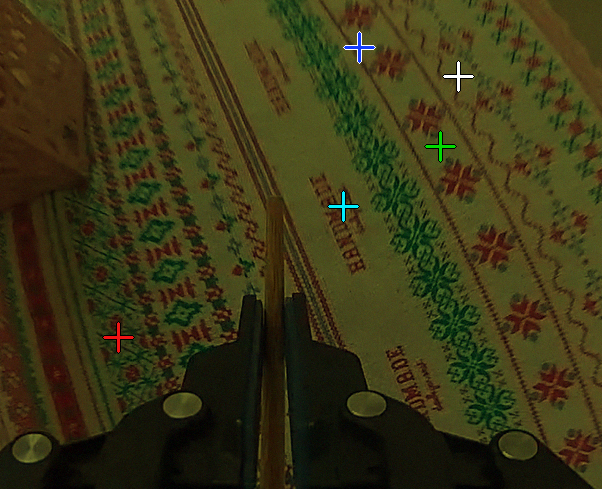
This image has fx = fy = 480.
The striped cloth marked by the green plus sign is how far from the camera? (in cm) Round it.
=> 18 centimeters.
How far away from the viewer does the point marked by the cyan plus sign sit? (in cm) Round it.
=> 18 centimeters.
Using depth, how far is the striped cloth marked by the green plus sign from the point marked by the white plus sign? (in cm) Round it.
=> 3 centimeters.
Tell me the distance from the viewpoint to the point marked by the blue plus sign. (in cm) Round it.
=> 19 centimeters.
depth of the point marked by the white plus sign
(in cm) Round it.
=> 18 centimeters.
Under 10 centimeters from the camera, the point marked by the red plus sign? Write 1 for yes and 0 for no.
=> 0
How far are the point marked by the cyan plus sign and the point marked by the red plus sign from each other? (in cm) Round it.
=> 10 centimeters.
